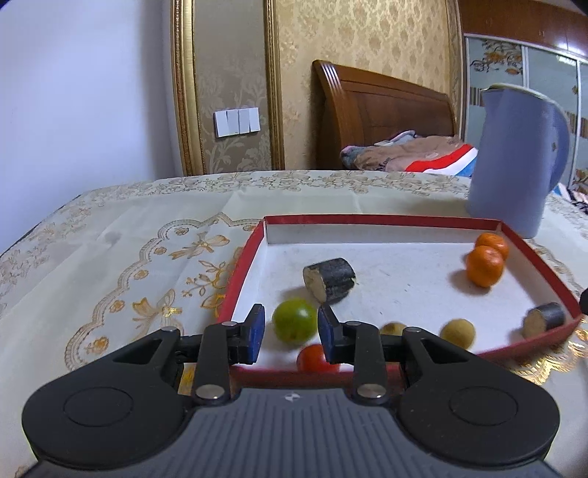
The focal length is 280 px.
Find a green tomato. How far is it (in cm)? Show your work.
Location: (294, 316)
Opposite edges: (294, 298), (295, 345)
Size in the image = √((295 - 294)² + (345 - 298)²) = 47 px
Real size ≈ 3.4 cm
Distance = focal length · real size / size in the image = 280 · 3.4 / 47 = 20.3 cm
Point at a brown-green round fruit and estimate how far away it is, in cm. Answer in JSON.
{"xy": [458, 331], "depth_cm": 16.9}
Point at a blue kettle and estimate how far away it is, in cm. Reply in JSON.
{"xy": [505, 198], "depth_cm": 32.5}
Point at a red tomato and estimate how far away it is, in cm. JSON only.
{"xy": [311, 357], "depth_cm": 16.1}
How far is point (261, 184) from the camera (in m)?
0.534
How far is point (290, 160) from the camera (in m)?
1.147
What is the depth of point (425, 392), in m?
0.055
